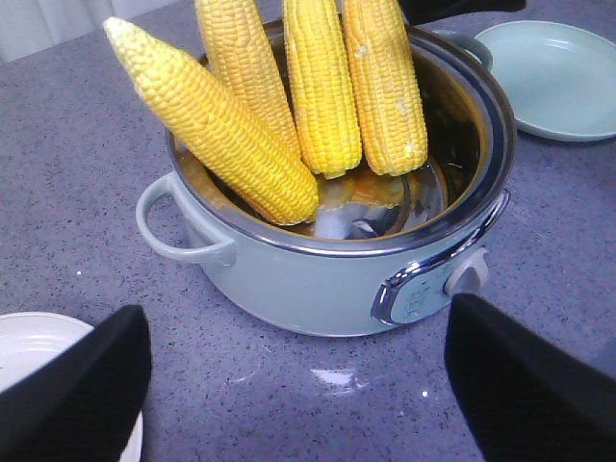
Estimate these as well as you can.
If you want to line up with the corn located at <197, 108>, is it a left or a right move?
I'd say left.

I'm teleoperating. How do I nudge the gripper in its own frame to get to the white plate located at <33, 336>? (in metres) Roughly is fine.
Shift 0.19 metres left, 0.15 metres down and 0.20 metres forward.

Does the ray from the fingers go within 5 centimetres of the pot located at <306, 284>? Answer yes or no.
No

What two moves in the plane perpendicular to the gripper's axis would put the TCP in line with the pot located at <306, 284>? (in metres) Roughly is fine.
The in-plane displacement from the gripper axis to the pot located at <306, 284> amounts to 0.01 metres right and 0.08 metres down.

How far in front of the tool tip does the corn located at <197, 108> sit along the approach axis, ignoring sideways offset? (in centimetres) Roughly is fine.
About 18 centimetres.

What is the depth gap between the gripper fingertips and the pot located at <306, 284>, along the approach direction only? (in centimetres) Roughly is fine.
Estimated 15 centimetres.

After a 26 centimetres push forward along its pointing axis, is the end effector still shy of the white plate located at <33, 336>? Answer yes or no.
No

